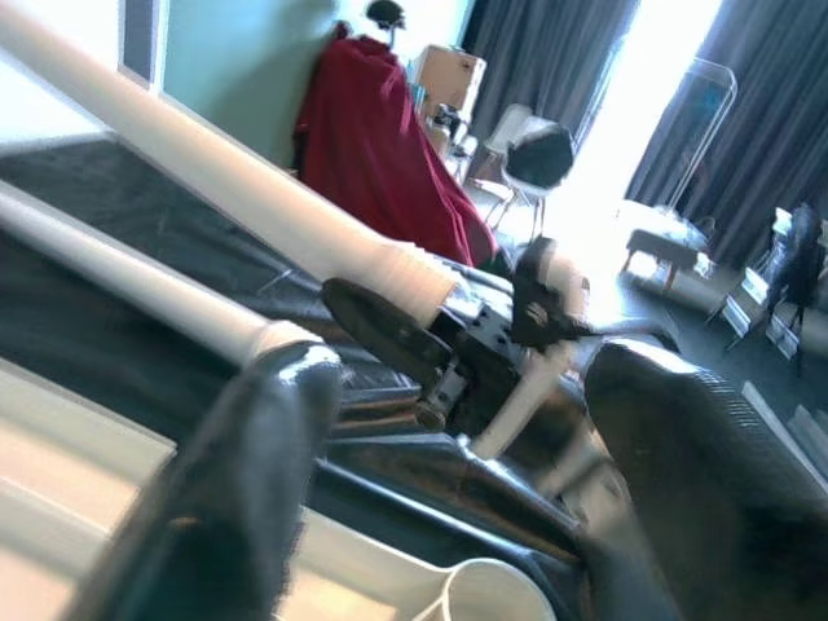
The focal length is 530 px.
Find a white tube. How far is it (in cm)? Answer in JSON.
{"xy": [291, 219], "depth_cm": 26.6}
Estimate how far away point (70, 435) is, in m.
0.26
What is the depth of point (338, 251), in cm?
26.0
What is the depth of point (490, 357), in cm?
23.9
